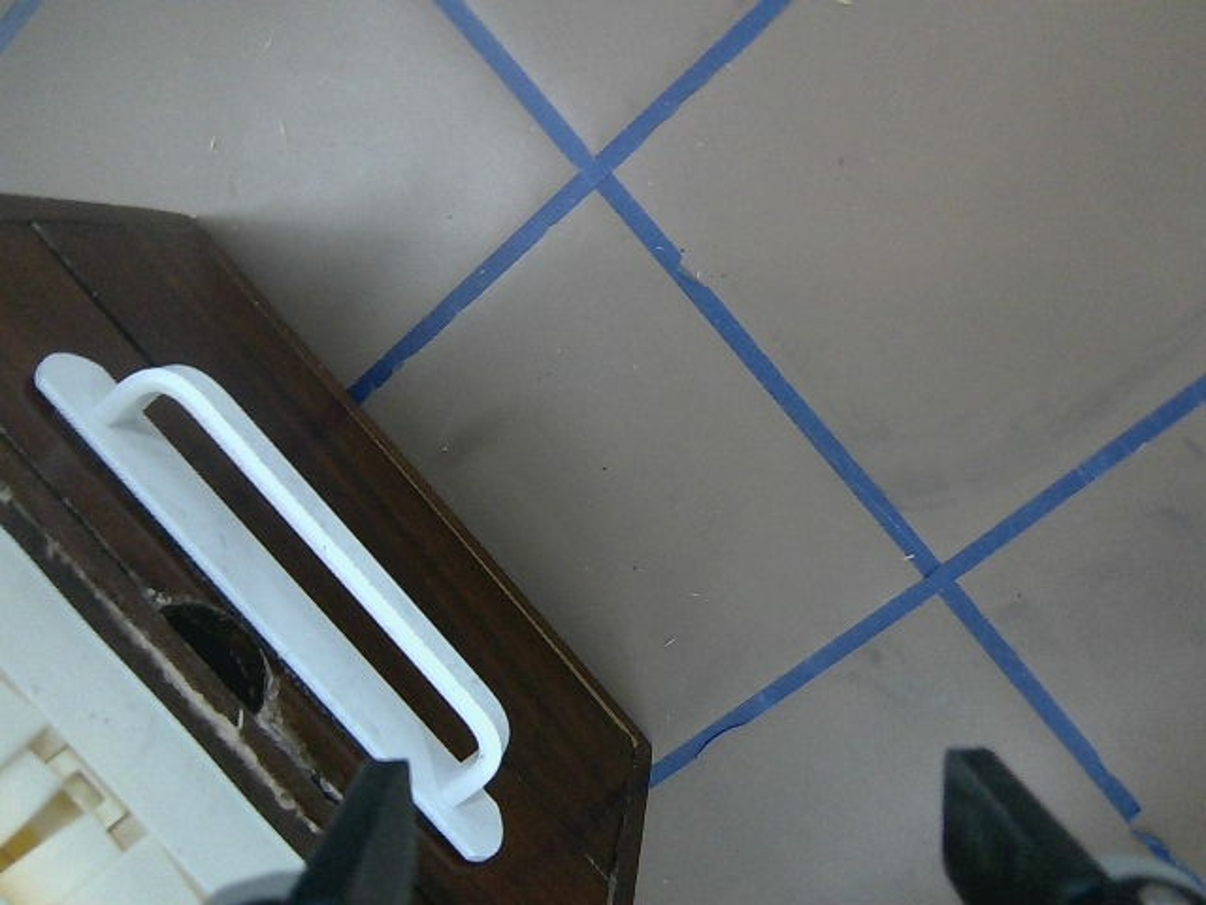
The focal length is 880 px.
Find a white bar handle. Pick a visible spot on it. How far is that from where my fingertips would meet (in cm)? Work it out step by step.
Where the fingertips would meet: at (672, 771), depth ≈ 16.0 cm
White bar handle: at (98, 406), depth ≈ 26.2 cm
Ahead = object depth - fingertip depth = 26.2 - 16.0 = 10.2 cm
Right of the fingertips ≈ -16.4 cm
Down from the fingertips ≈ -7.3 cm
Total distance = sqrt(ahead^2 + right^2 + down^2) = sqrt(10.2^2 + (-16.4)^2 + (-7.3)^2) = 20.6 cm
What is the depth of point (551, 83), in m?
0.383
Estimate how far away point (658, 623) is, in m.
0.427
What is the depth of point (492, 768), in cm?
27.5
